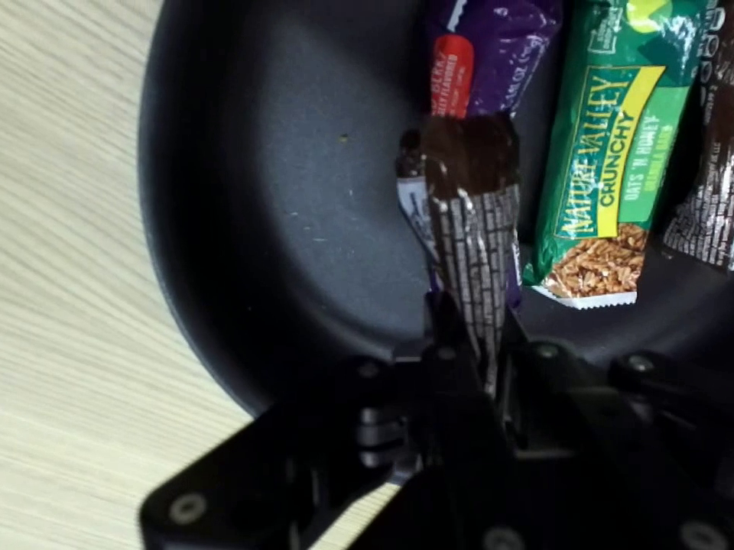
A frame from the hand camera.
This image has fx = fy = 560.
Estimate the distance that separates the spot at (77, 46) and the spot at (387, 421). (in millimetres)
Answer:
Roughly 165 millimetres.
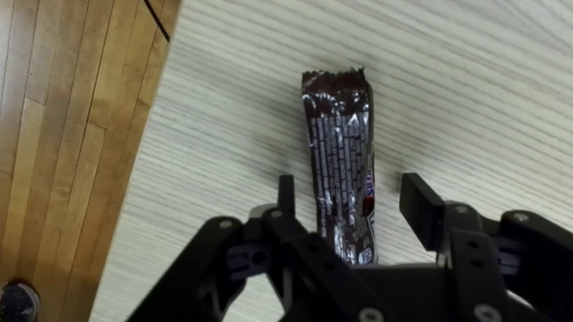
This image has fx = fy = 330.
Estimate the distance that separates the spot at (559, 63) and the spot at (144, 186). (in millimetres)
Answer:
Roughly 217 millimetres.
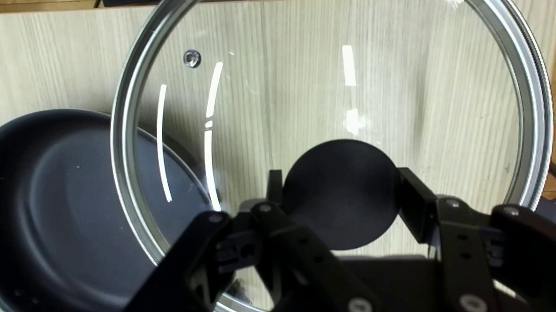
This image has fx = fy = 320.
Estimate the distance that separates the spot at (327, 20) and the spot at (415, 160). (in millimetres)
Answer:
Roughly 172 millimetres.
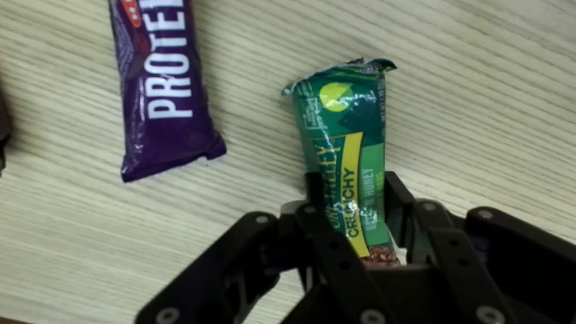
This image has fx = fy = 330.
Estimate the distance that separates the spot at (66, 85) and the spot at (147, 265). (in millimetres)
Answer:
Roughly 104 millimetres.
